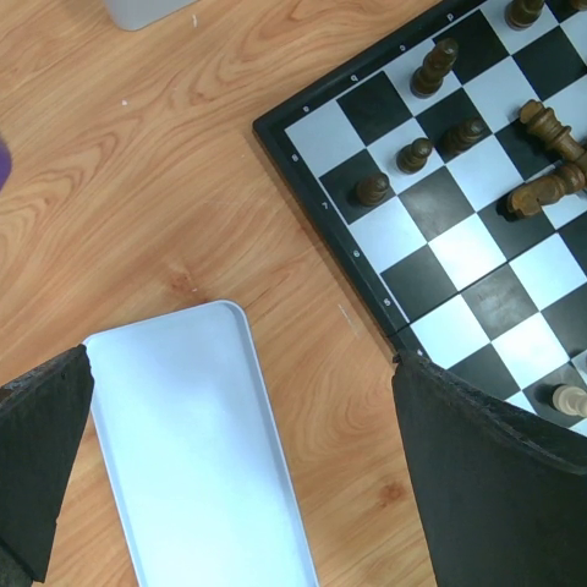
The lateral offset of the board at 502,294 from the gripper fingertips is 14.2 cm right.
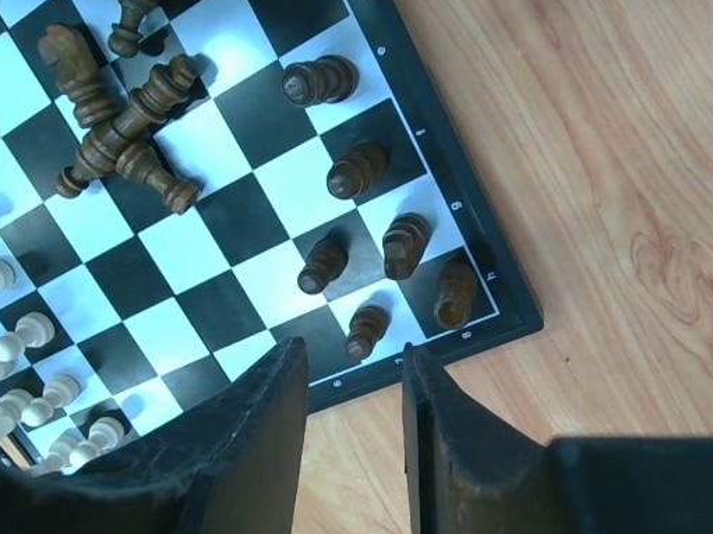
The lateral offset of the board at 162,287 from the gripper fingertips is 9.1 cm left.
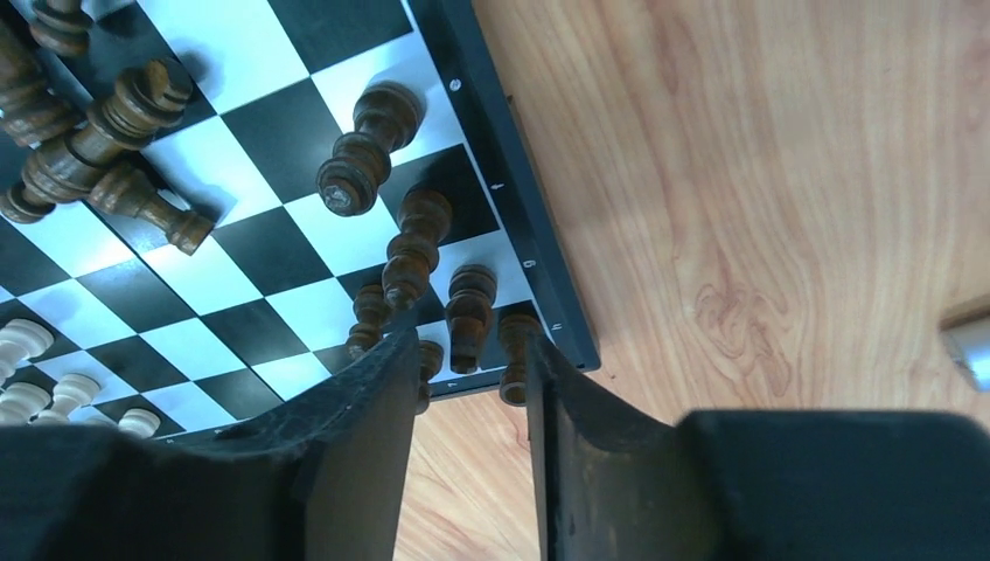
The lateral offset of the silver cylinder at 963,350 from the gripper fingertips is 18.2 cm right.
